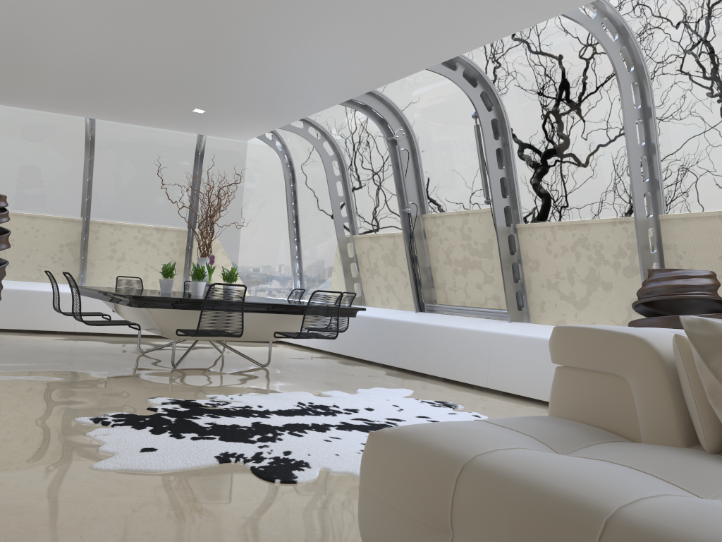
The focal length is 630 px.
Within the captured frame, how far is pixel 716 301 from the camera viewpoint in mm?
4288

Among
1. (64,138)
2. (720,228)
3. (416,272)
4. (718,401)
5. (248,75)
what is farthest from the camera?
(64,138)

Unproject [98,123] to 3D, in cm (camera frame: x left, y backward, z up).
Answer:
(377, -897, 212)

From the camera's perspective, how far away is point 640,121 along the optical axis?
201 inches

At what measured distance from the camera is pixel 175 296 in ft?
19.0

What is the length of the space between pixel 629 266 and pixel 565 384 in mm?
3320

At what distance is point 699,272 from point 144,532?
3.66 metres

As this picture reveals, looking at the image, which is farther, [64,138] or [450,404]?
[64,138]

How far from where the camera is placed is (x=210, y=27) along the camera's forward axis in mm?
4883

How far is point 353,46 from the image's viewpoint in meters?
5.08

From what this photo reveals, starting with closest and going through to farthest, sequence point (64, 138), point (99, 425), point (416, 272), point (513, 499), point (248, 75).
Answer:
point (513, 499)
point (99, 425)
point (248, 75)
point (416, 272)
point (64, 138)

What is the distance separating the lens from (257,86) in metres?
6.26

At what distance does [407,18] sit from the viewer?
4490 millimetres

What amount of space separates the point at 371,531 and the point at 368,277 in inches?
272

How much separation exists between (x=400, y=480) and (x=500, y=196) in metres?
4.84

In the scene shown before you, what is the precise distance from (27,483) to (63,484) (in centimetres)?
14

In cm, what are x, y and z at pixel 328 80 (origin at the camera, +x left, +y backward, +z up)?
(30, -591, 180)

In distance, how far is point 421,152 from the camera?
7.51 m

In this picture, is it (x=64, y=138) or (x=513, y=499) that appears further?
(x=64, y=138)

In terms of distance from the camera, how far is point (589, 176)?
5687 mm

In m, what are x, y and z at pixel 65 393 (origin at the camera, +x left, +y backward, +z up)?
(2.23, -4.73, -0.93)

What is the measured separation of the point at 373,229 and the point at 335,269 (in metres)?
1.21

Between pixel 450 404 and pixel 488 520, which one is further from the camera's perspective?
pixel 450 404
